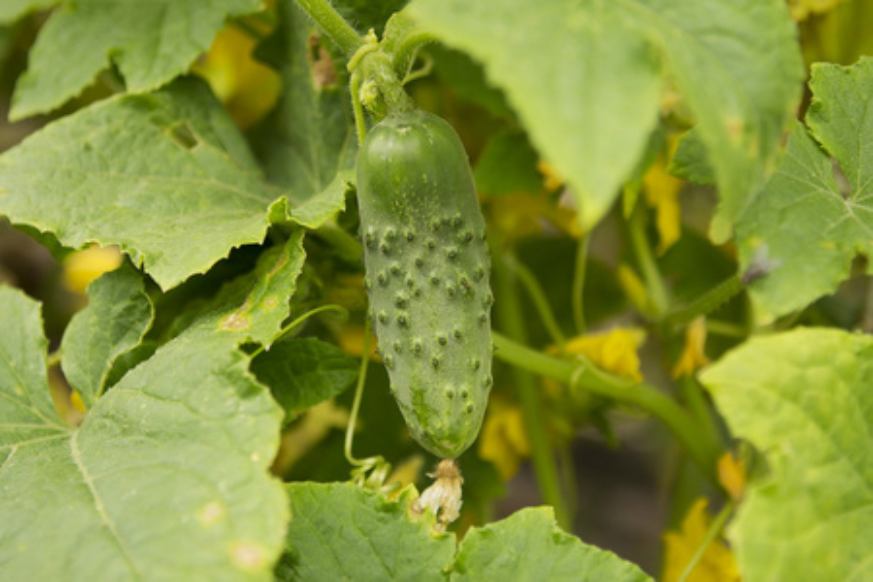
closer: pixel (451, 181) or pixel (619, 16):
pixel (619, 16)
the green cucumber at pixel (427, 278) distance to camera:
42 cm
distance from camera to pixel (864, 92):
43 cm
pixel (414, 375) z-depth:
41 cm
